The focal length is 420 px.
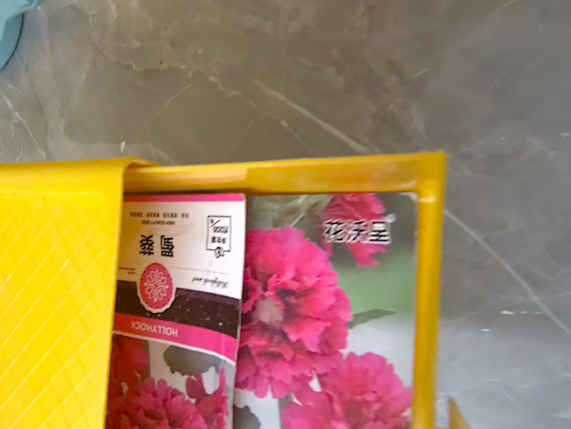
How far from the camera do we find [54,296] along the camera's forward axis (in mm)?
161

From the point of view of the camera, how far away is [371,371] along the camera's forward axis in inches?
7.00

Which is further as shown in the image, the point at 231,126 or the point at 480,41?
the point at 231,126

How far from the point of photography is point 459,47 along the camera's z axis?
0.333 metres

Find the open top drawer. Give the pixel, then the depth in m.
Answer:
[429,305], 0.168 m

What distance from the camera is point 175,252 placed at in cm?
19.5

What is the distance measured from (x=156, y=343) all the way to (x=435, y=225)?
132 mm

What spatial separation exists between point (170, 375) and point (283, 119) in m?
0.244

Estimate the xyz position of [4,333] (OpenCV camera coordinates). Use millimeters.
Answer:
(-128, 51, 171)

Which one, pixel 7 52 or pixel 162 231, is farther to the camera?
pixel 7 52

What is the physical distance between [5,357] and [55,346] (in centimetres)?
3.5

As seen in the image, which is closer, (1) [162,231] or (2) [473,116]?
(1) [162,231]

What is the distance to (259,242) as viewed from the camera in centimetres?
19.5

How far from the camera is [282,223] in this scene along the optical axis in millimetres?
193

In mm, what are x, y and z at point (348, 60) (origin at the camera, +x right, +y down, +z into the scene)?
(49, -118, 361)

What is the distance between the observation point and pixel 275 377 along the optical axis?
189 millimetres

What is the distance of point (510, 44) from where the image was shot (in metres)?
0.322

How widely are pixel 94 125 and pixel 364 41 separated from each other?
0.997 feet
